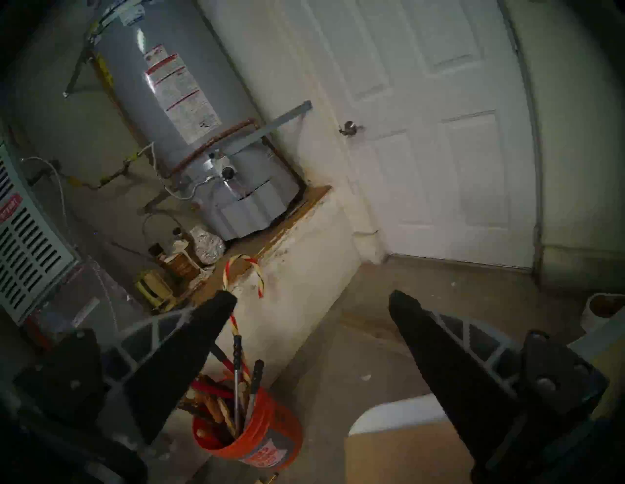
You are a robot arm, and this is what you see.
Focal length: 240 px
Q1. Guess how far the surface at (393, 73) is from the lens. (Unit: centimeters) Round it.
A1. Roughly 85 cm

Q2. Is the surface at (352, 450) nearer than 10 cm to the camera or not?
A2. No

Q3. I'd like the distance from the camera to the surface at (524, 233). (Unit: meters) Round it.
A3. Roughly 0.90 m

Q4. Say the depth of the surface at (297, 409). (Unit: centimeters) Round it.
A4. Roughly 104 cm

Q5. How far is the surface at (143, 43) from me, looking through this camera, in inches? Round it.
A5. Roughly 32 in

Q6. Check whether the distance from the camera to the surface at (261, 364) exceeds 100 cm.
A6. No

